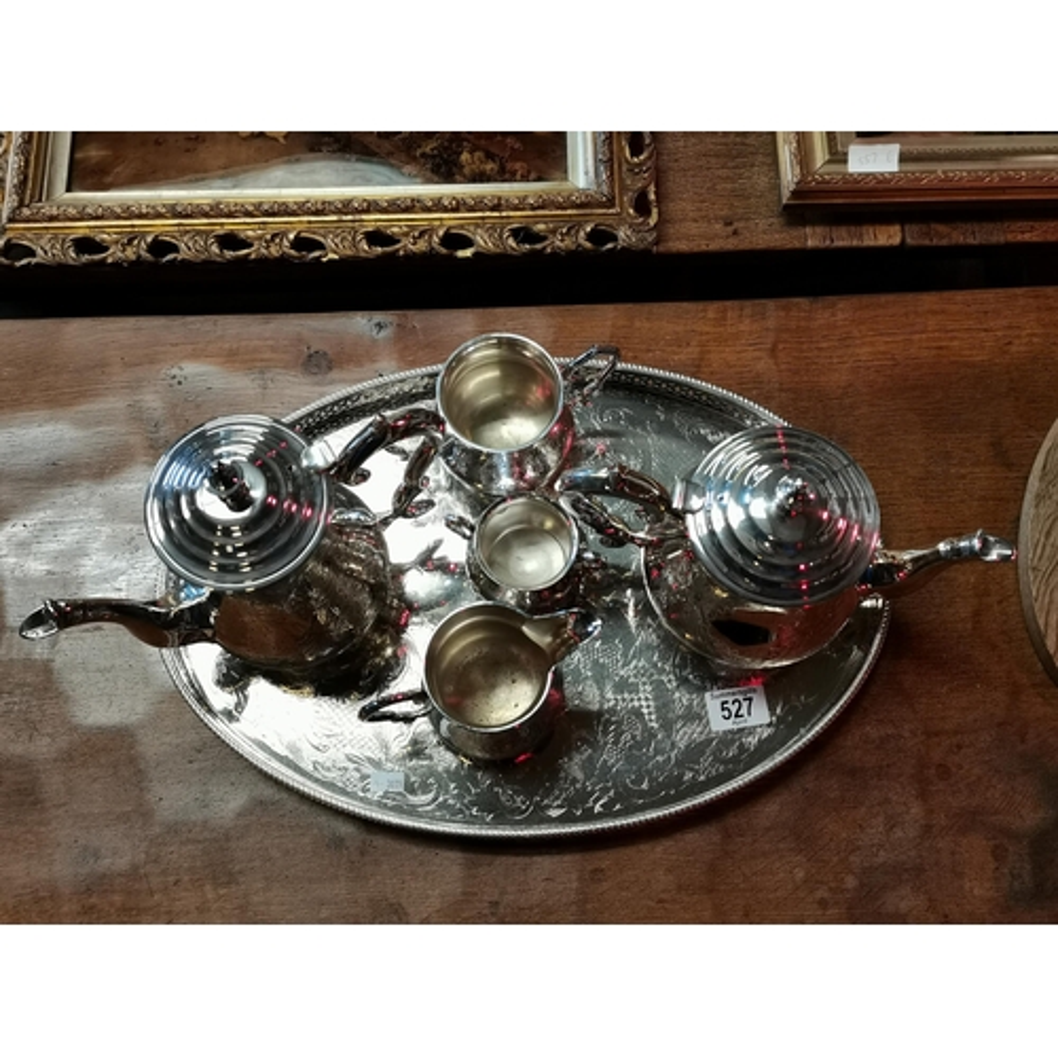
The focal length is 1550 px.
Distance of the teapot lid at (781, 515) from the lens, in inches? About 33.0 in
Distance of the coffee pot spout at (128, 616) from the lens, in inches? About 34.4 in
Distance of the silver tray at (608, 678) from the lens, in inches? About 37.8 in
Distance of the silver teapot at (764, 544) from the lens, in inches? About 33.2 in
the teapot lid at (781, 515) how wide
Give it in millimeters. About 112 mm
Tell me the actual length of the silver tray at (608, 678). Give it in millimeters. About 427 mm
